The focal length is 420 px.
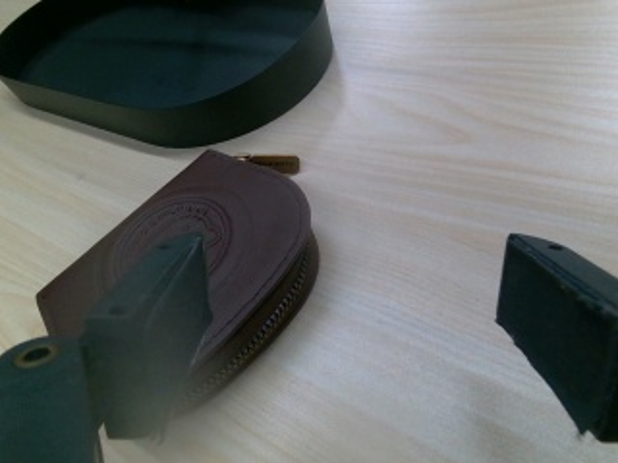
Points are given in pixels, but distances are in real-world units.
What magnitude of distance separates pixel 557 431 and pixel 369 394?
0.187 feet

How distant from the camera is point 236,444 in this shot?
0.144 m

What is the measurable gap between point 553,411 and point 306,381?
8.0 centimetres

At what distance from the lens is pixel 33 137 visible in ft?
0.970

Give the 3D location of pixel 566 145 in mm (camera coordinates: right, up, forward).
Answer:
(114, 38, 182)

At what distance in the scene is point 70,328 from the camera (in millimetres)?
148

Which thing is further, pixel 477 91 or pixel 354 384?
pixel 477 91

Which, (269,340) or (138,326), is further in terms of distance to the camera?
(269,340)

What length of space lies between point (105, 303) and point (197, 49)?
0.931ft

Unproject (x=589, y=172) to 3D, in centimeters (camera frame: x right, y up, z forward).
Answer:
(11.7, 2.5, 17.2)

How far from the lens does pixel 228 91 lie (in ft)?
0.707

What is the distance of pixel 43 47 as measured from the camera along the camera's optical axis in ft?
1.247

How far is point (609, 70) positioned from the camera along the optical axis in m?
0.201

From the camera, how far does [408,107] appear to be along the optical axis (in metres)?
0.221

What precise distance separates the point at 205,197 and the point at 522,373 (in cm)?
13.6

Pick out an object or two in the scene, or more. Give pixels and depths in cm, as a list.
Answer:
- pouch (250, 220): 16.5 cm

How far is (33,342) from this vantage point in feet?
0.215

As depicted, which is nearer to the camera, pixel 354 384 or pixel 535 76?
pixel 354 384
